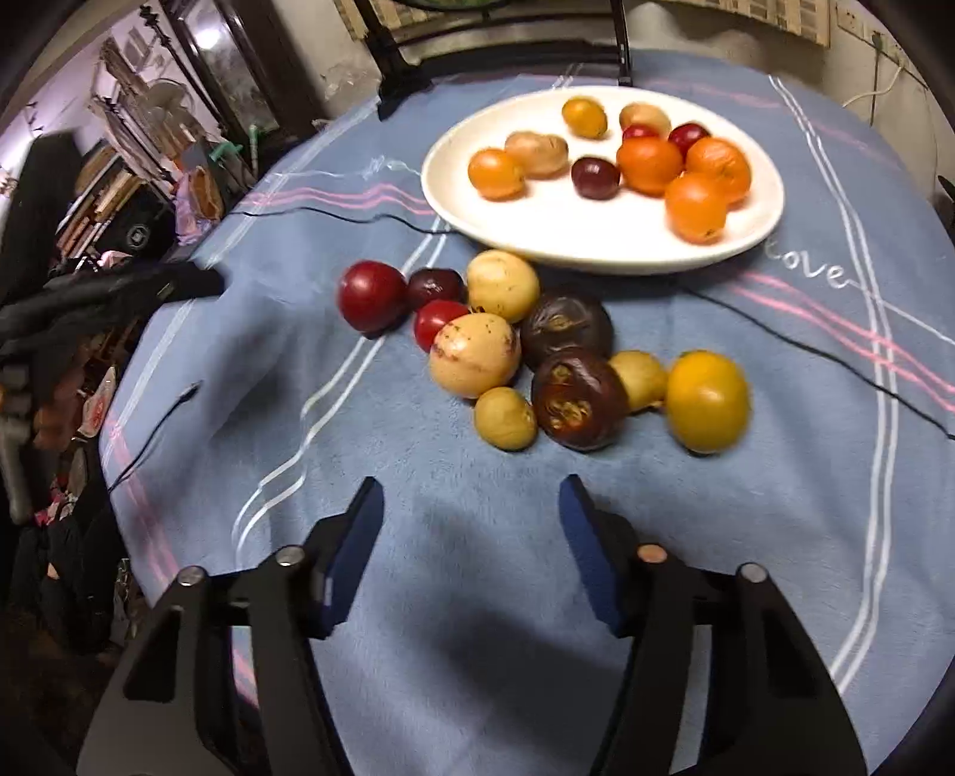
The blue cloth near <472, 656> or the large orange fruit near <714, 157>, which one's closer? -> the blue cloth
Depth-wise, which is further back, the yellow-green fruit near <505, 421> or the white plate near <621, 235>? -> the white plate
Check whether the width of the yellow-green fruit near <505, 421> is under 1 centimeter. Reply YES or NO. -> NO
